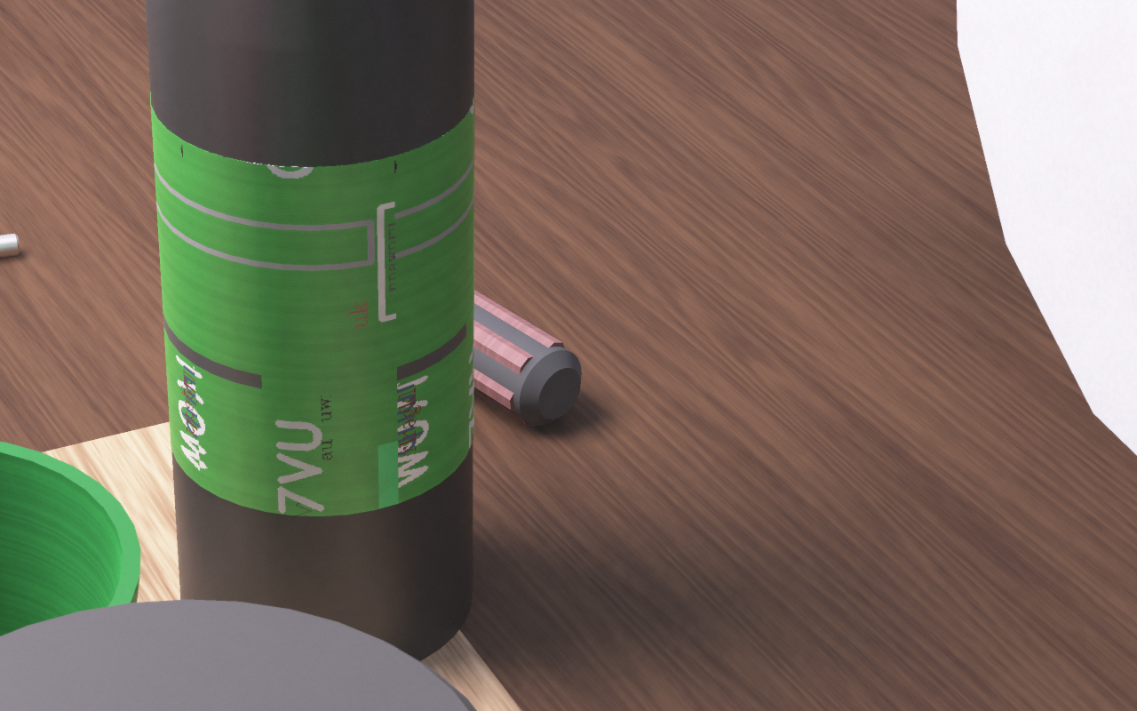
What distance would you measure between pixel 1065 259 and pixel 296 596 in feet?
0.880

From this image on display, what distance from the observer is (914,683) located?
0.601 m

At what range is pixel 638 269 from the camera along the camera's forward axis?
0.740 metres

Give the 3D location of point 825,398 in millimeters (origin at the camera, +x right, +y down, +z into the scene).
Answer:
(59, 10, 691)

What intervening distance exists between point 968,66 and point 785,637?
0.269 metres

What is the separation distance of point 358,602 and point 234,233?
0.274 feet

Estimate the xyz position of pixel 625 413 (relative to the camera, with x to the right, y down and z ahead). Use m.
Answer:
(0.013, 0.013, 0.684)

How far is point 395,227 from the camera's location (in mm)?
548

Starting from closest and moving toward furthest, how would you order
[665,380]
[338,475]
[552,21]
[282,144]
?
[282,144], [338,475], [665,380], [552,21]

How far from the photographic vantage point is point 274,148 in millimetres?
535

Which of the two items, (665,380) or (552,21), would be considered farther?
(552,21)

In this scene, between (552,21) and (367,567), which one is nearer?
(367,567)

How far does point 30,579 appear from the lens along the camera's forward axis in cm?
52.2

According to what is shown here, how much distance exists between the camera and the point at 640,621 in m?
0.617

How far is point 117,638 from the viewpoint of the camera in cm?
36.4

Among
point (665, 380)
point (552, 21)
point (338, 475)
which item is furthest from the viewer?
point (552, 21)

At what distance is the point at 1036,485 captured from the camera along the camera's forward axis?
0.662m

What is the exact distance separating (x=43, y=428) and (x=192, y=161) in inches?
5.83

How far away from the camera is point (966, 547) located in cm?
64.2

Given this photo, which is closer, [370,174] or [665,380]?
[370,174]

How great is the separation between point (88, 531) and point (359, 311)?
73 millimetres

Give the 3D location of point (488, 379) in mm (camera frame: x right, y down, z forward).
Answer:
(-18, 5, 674)
